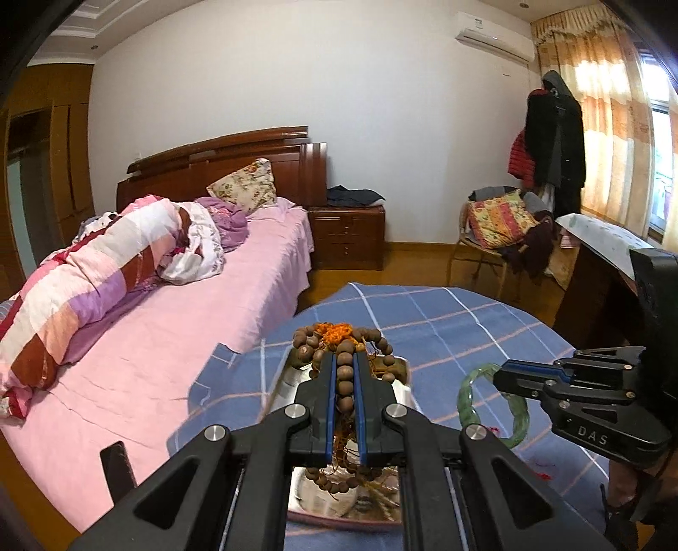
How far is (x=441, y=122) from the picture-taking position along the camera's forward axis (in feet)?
5.508

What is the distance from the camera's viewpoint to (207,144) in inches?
63.15

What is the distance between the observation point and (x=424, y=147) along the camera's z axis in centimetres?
179.9

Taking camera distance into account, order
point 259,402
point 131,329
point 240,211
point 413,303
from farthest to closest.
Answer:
1. point 240,211
2. point 131,329
3. point 413,303
4. point 259,402

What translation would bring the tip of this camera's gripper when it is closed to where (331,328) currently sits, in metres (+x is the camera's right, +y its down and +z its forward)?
(-0.005, -0.016, 0.011)

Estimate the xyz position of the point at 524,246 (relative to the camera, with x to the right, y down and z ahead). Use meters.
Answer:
(0.974, -0.245, 1.127)

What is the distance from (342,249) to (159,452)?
1.657 meters

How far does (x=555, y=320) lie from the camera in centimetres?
108.5

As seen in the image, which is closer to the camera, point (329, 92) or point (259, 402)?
point (259, 402)

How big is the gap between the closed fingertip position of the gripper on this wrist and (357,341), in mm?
13

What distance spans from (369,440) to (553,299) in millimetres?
2242

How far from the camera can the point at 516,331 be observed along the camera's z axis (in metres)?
0.388

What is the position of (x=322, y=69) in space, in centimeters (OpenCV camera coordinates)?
(-15.0, -172.1, 145.8)

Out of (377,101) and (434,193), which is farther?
(434,193)

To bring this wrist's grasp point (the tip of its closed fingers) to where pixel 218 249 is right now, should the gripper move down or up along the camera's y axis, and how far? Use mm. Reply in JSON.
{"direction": "up", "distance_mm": 210}

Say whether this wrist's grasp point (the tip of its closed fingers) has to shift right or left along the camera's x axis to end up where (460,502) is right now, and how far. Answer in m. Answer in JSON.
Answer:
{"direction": "right", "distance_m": 0.033}

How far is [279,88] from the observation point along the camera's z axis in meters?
1.522

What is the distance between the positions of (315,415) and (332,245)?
1.771m

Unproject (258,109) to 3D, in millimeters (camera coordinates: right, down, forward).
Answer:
(-653, -1431, 1601)

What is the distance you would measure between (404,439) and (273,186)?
179.1cm

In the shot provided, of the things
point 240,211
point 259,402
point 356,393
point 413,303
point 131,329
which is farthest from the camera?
point 240,211

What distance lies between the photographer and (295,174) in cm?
169.4

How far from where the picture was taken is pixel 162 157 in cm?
159.7

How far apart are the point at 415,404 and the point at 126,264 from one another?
892 mm

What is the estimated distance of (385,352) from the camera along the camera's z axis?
0.156 m

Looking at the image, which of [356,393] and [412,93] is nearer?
[356,393]

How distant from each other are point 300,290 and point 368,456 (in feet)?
4.067
